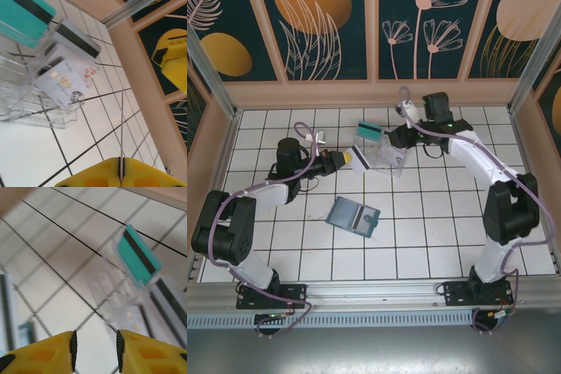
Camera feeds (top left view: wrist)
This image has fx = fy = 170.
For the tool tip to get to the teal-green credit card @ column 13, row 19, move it 4.4 inches left, 2.9 inches up and 5.1 inches forward.
